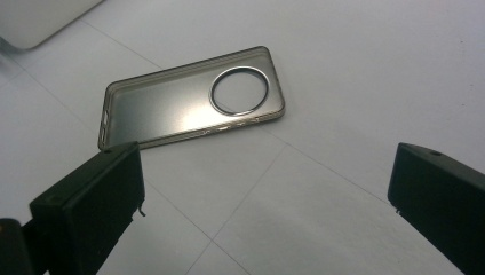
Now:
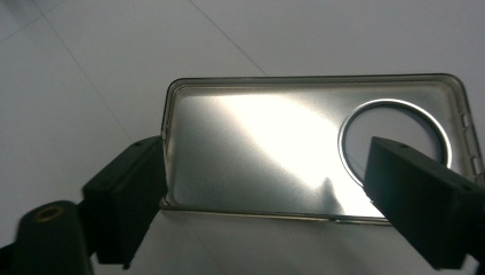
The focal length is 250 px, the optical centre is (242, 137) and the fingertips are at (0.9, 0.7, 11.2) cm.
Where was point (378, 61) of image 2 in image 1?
[229, 50]
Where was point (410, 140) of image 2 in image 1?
[253, 87]
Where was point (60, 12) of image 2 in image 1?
[35, 66]
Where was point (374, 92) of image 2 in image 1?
[227, 65]
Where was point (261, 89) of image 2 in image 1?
[162, 79]
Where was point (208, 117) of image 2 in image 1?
[133, 100]
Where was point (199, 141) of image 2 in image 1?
[128, 115]
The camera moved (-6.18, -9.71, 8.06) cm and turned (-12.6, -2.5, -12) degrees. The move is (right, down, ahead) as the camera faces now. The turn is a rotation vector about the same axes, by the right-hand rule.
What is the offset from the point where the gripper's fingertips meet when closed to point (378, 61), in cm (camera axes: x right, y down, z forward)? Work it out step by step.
Match in image 1: (229, 50)
Lens distortion: small
Without the rotation = (229, 50) rotated by (12.6, 2.5, 12) degrees = (266, -17)
Disparity in x = 266 − 378 = -112 px
Pixels from centre = 266 − 242 = 24 px
Depth = (focal length × move right − pixels from centre × move ahead) / disparity = (250 × (-6.18) − 24 × 8.06) / (-112) = (-1545 − 193.44) / (-112) = -1738.44 / (-112) = 15.5 cm
Right of the camera = (x − centre x) × depth / focal length = (378 − 242) × 15.5 / 250 = 8.4 cm
Down from the camera = (y − centre y) × depth / focal length = (61 − 137) × 15.5 / 250 = -4.7 cm
Offset = (right, down, depth) − fingertips = (8.4, -4.7, 15.5) − (0.9, 0.7, 11.2) = (7.5, -5.4, 4.3) cm
Between the fingers? no
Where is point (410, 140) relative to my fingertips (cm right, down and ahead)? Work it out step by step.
Match in image 1: (253, 87)
Lens distortion: small
Without the rotation = (253, 87) rotated by (12.6, 2.5, 12) degrees = (282, 31)
Disparity in x = 282 − 410 = -128 px
Pixels from centre = 282 − 242 = 40 px
Depth = (focal length × move right − pixels from centre × move ahead) / disparity = (250 × (-6.18) − 40 × 8.06) / (-128) = (-1545 − 322.4) / (-128) = -1867.4 / (-128) = 14.6 cm
Right of the camera ≈ 10.0 cm
Down from the camera ≈ 0.2 cm
Offset = (right, down, depth) − fingertips = (10.0, 0.2, 14.6) − (0.9, 0.7, 11.2) = (9.1, -0.5, 3.4) cm
Between the fingers? no
